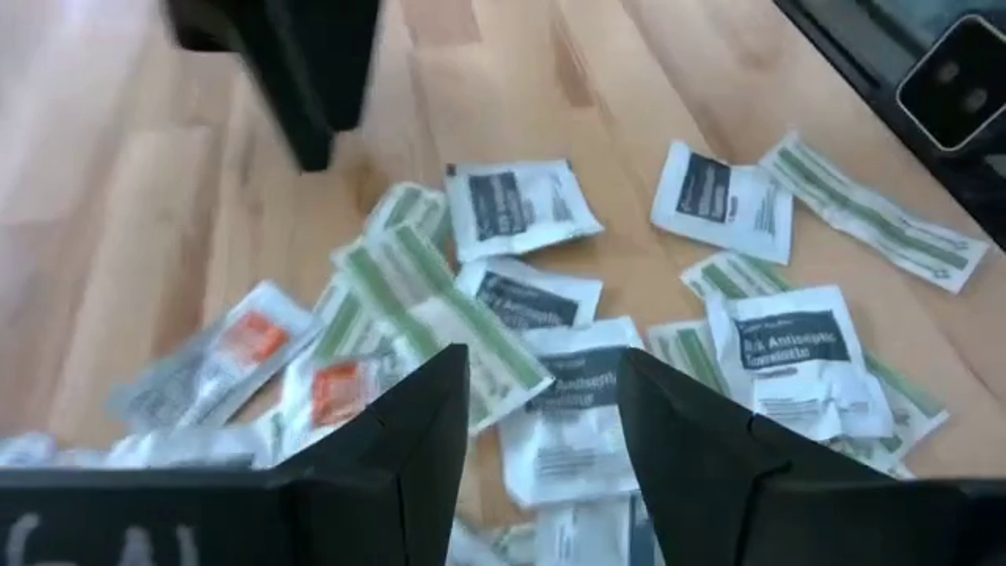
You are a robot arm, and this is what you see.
Please check if one of the packets's width goes beyond 9.3 centimetres. Reply YES or NO.
Answer:
NO.
Find the depth of the packets. Roughly is fine. Don't use digits.
Answer:
Twenty-one centimetres.
